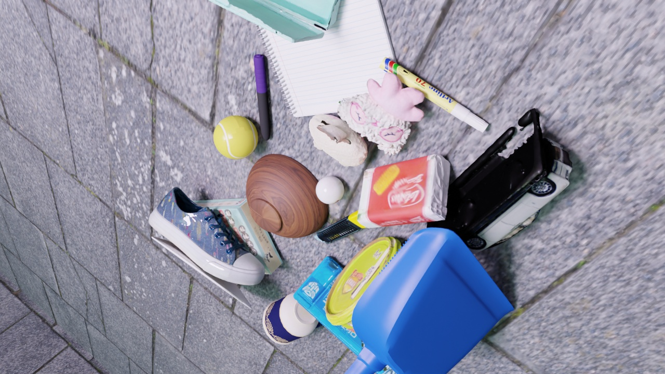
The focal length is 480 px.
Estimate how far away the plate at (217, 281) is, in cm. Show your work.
Edges: (151, 236), (251, 307)
Real size across the view ≈ 23.0 cm
Size in the image = √((251 − 151)² + (307 − 236)²) = 123 px
Distance = focal length × real size ÷ size in the image = 480 × 23.0 ÷ 123 = 89.8 cm
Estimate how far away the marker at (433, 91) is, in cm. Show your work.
Edges: (382, 61), (486, 128)
Real size across the view ≈ 13.5 cm
Size in the image = √((486 − 382)² + (128 − 61)²) = 124 px
Distance = focal length × real size ÷ size in the image = 480 × 13.5 ÷ 124 = 52.3 cm
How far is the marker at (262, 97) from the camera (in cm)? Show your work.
Edges: (259, 53), (265, 140)
Real size across the view ≈ 12.3 cm
Size in the image = √((265 − 259)² + (140 − 53)²) = 87 px
Distance = focal length × real size ÷ size in the image = 480 × 12.3 ÷ 87 = 67.9 cm
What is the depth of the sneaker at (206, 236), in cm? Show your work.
Edges: (161, 200), (259, 283)
Real size across the view ≈ 22.1 cm
Size in the image = √((259 − 161)² + (283 − 200)²) = 128 px
Distance = focal length × real size ÷ size in the image = 480 × 22.1 ÷ 128 = 82.9 cm
